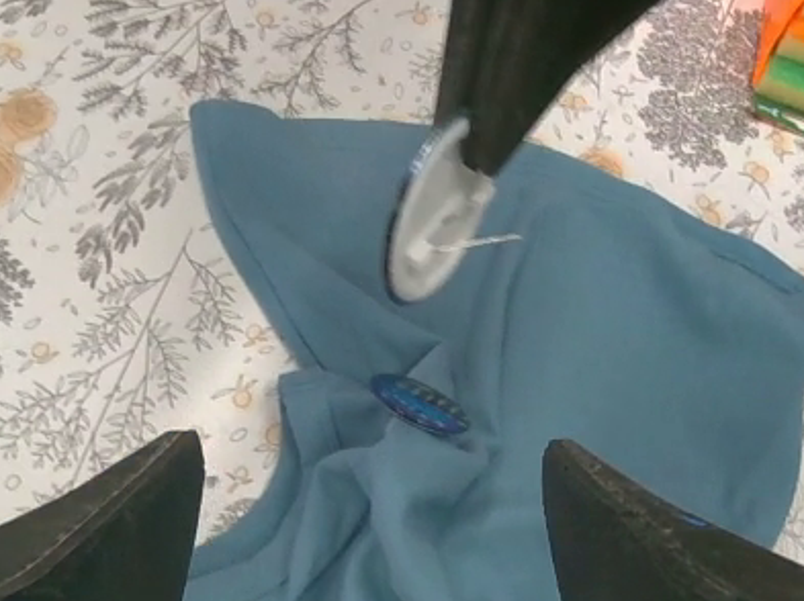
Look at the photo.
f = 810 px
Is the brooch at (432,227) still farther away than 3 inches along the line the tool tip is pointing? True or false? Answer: false
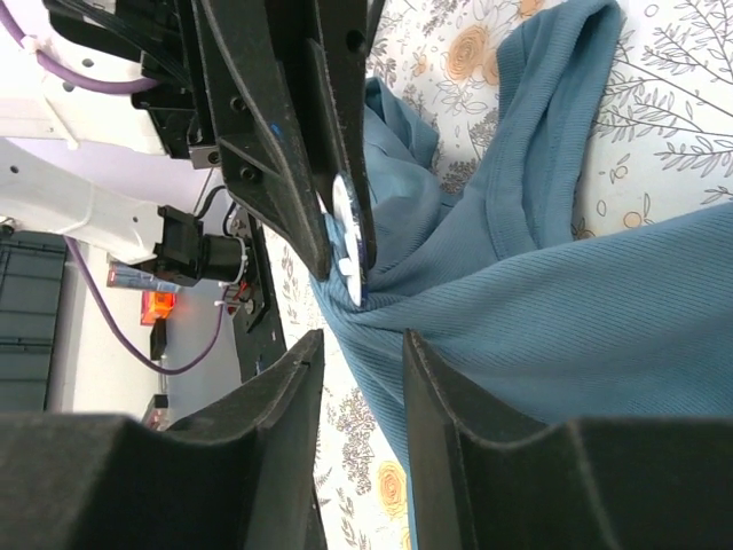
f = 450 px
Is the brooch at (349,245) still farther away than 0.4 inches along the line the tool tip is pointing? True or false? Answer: true
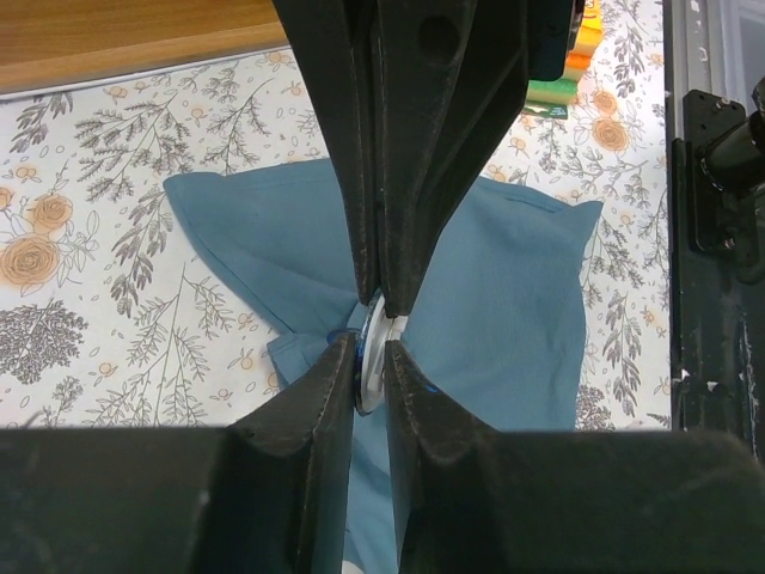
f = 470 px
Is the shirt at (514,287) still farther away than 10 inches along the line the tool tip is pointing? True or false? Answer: false
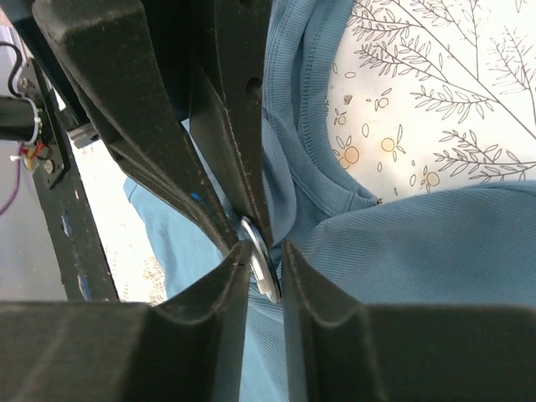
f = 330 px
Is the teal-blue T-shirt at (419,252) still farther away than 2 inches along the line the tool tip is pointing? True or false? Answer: false
